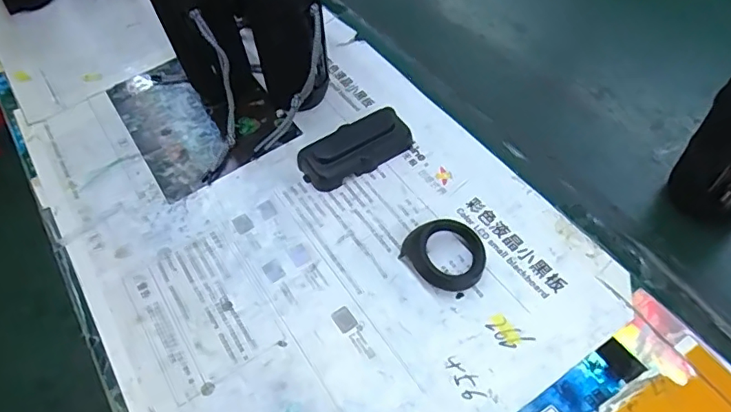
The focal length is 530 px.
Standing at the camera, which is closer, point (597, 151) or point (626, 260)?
point (626, 260)

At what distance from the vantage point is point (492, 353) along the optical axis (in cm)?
39.0

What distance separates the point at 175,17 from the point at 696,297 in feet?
1.671

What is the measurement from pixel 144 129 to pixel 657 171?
508 millimetres

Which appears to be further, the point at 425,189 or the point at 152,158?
the point at 152,158

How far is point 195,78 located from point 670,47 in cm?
97.5

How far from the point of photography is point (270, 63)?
0.531 metres

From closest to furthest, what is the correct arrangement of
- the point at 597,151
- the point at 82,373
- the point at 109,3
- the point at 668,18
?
the point at 597,151, the point at 109,3, the point at 668,18, the point at 82,373

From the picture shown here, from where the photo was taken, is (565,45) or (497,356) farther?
(565,45)

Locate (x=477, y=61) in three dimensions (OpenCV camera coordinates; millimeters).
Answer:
(124, -160, 593)

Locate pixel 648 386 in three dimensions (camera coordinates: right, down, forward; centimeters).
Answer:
(19.3, 12.3, 36.3)

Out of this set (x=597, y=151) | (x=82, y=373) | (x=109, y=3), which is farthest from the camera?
(x=82, y=373)

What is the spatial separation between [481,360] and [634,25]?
0.970 metres

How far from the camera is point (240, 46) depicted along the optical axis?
554 millimetres

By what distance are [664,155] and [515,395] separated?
0.282 meters

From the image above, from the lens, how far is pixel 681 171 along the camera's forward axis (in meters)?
0.452

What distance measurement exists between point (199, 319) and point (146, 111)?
0.865 ft

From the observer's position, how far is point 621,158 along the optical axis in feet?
1.619

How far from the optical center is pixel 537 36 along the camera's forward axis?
3.697 feet

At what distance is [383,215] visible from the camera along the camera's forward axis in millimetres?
472

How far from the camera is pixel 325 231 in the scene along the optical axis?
46.8 cm

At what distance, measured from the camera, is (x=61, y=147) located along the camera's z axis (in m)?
0.568

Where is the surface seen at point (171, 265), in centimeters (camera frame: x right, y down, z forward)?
(-16.7, 5.1, 45.9)
